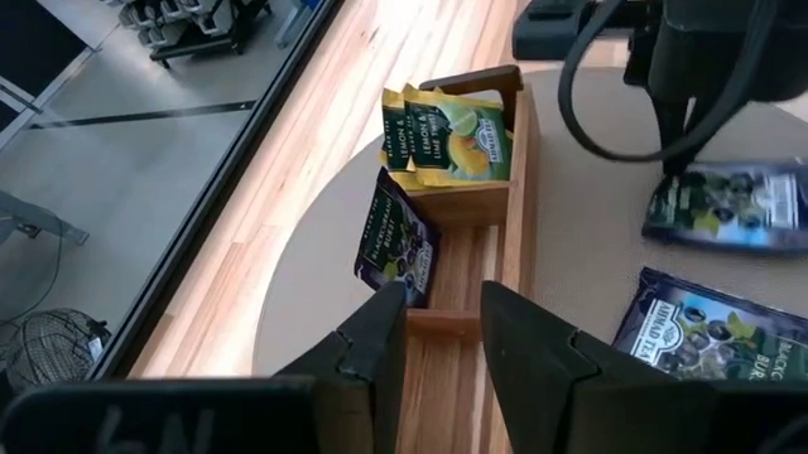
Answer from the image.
**Question:** Work out where to send the fingers, relative to themselves, to reach the wooden tray seen at (520, 151). Measure in centimeters.
**Answer:** right 5.5, up 1.8 and forward 14.2

**Question:** fingertips—the tray stand yellow-green packets seen at (450, 133) distance? Measure in centimeters.
**Answer:** 16.2

